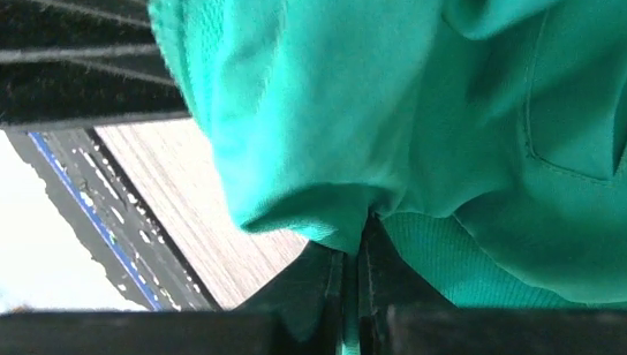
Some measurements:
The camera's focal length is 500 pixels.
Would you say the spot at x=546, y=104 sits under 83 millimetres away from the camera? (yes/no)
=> no
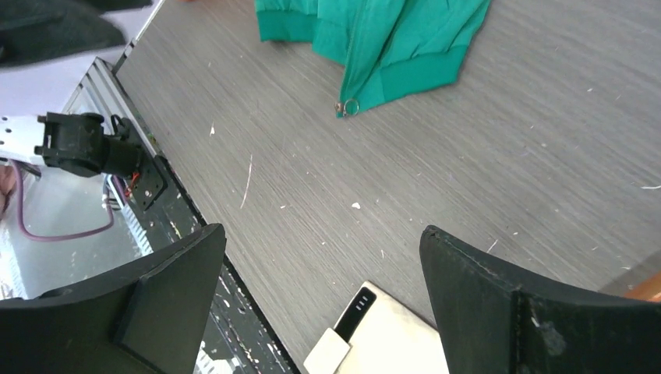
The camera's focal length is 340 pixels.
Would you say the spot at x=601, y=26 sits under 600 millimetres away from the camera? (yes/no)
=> yes
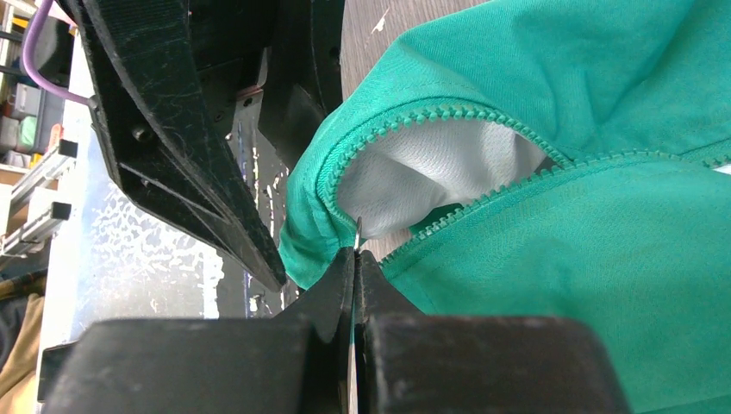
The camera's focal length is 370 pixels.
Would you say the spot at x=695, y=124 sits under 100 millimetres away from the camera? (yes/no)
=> no
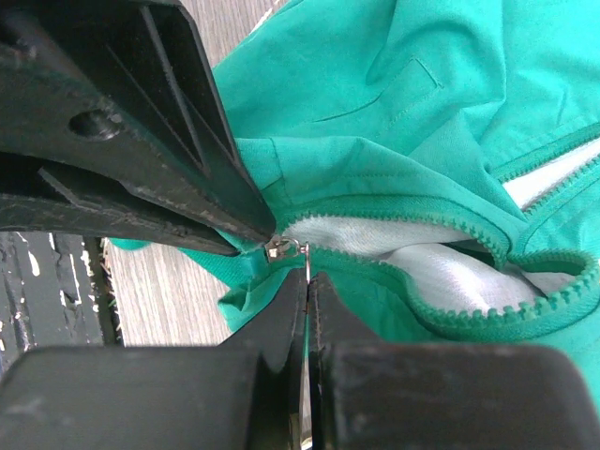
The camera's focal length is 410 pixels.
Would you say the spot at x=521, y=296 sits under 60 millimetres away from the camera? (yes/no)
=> no
